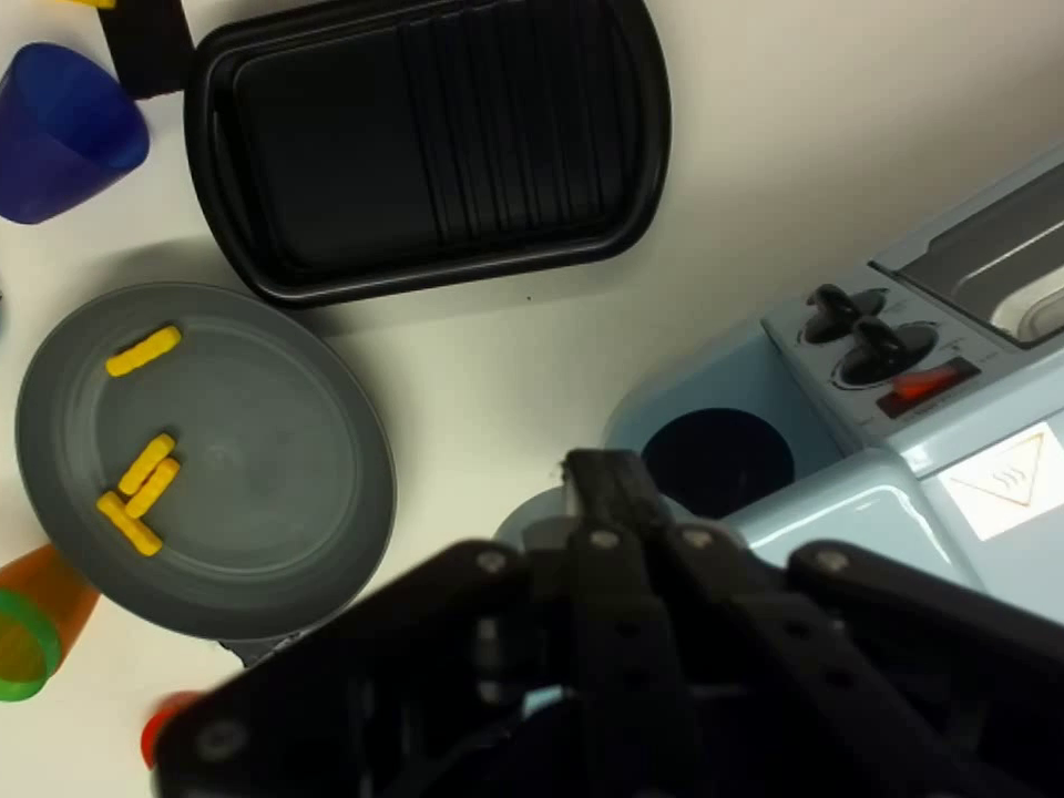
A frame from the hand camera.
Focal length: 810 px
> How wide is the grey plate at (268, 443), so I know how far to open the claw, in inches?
10.3 in
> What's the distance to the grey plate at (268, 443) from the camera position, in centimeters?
55.3 cm
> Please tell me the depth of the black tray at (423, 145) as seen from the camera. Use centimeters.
47.0 cm
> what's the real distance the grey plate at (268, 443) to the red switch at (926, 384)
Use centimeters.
39.4 cm
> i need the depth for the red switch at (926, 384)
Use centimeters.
29.7 cm
